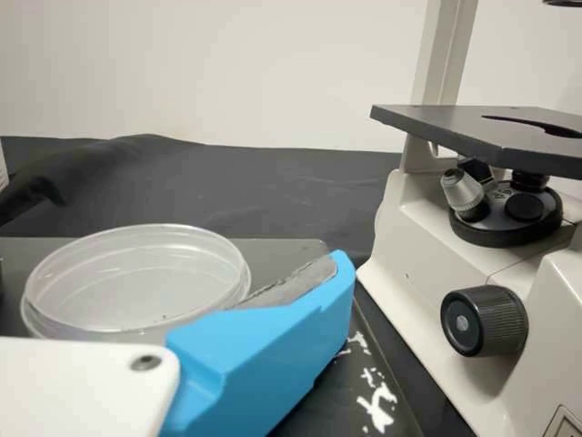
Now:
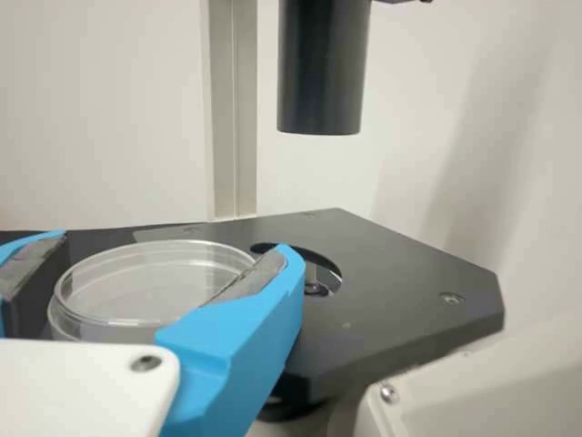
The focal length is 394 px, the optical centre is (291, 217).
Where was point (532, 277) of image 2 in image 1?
out of view
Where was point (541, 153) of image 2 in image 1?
out of view
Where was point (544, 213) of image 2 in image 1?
out of view
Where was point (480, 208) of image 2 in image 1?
out of view
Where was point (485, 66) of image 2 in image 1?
out of view
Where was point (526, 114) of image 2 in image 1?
out of view
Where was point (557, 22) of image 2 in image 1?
out of view
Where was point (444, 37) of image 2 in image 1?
out of view
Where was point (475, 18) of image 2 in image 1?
out of view
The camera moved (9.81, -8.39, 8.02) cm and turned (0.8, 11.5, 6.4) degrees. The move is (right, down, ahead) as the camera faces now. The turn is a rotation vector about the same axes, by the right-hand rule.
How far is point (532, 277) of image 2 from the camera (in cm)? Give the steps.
Match in image 1: out of view, so can't triangulate
Depth ≈ 29.1 cm
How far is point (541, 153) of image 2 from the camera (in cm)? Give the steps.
Match in image 1: out of view, so can't triangulate
Depth ≈ 27.3 cm
